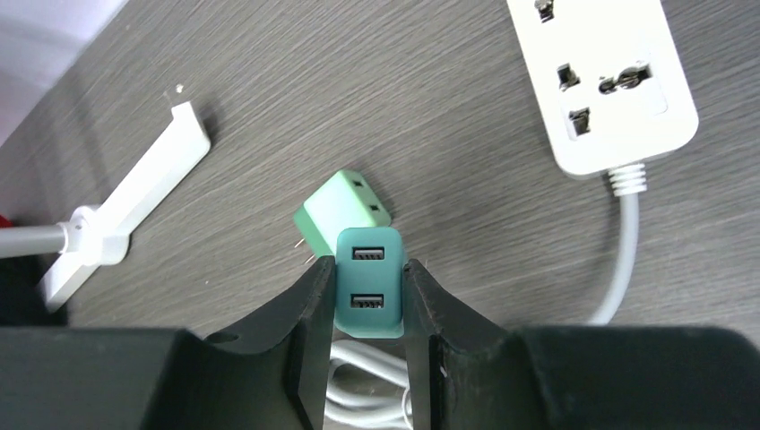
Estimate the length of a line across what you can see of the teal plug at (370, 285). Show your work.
Real span ≈ 4.1 cm
Endpoints: (370, 338), (371, 228)
Span in the image = √((371 − 370)² + (338 − 228)²) = 110 px
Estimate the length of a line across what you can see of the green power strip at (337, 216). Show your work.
Real span ≈ 4.9 cm
Endpoints: (304, 240), (373, 191)
Span in the image = √((373 − 304)² + (240 − 191)²) = 85 px
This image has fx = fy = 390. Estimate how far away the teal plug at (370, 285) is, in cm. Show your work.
Distance = focal length × real span / span in the image = 390 × 4.1 / 110 = 14.5 cm
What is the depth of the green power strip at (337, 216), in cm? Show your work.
Distance = focal length × real span / span in the image = 390 × 4.9 / 85 = 22.5 cm
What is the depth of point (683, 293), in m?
0.166
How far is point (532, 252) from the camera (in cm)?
19.5
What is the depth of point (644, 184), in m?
0.159
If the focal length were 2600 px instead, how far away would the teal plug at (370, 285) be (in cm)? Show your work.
Distance = focal length × real span / span in the image = 2600 × 4.1 / 110 = 96.9 cm
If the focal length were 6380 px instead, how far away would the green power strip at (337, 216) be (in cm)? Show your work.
Distance = focal length × real span / span in the image = 6380 × 4.9 / 85 = 367.8 cm
